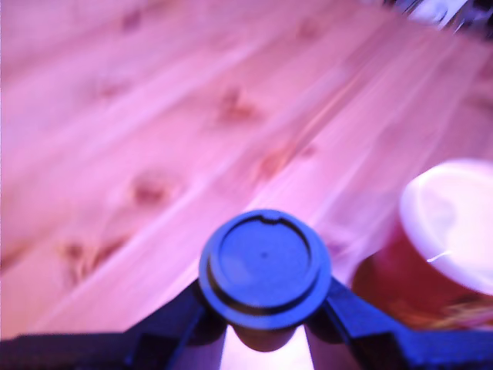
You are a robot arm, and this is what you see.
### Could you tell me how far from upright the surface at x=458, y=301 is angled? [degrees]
3

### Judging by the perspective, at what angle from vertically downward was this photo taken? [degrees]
39

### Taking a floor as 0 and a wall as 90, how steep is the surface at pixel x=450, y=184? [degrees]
8

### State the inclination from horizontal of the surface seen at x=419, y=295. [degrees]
85

